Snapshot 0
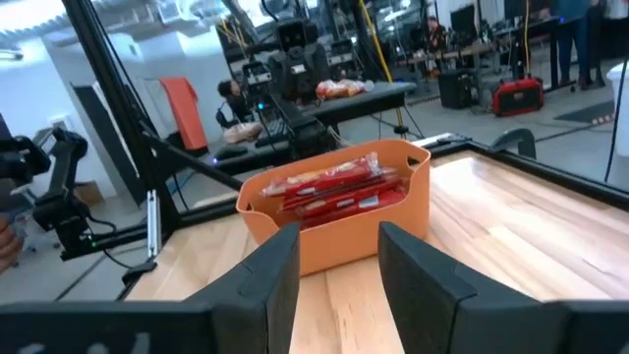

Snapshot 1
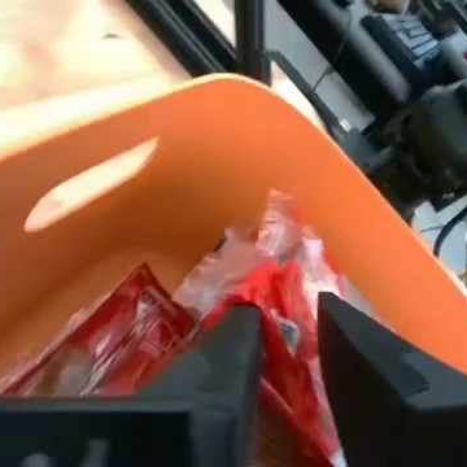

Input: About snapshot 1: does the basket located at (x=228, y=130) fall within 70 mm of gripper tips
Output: nope
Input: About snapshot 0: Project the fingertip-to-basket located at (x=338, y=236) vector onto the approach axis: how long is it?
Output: Close to 269 mm.
